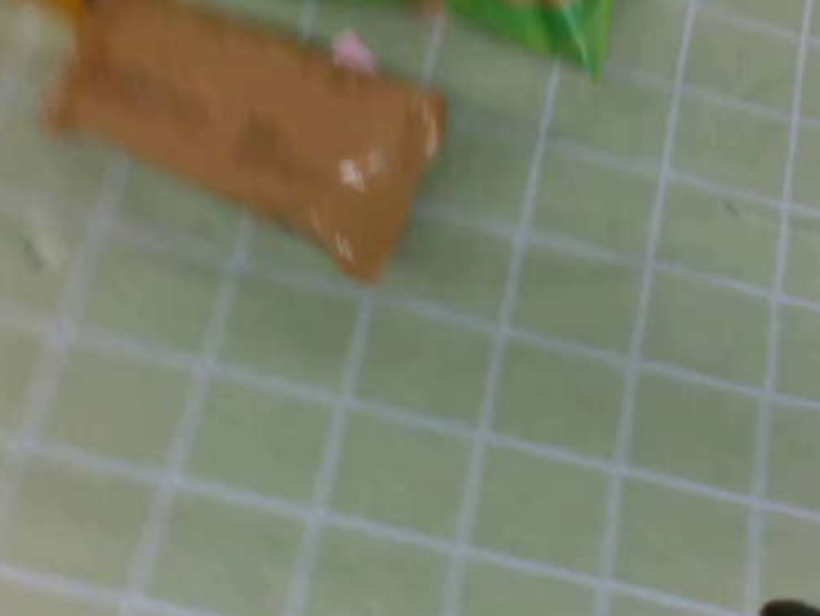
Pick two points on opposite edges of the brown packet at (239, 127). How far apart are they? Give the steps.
Real size ≈ 5.4 cm
Opposite edges: (210, 189), (284, 35)
Size in the image = √((284 − 210)² + (189 − 35)²) = 171 px
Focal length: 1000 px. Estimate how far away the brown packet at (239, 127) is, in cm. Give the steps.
Distance = focal length × real size / size in the image = 1000 × 5.4 / 171 = 31.6 cm
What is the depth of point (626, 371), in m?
0.360
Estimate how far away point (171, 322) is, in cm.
34.0
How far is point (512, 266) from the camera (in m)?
0.366
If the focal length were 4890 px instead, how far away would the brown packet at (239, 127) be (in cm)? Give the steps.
Distance = focal length × real size / size in the image = 4890 × 5.4 / 171 = 154.4 cm
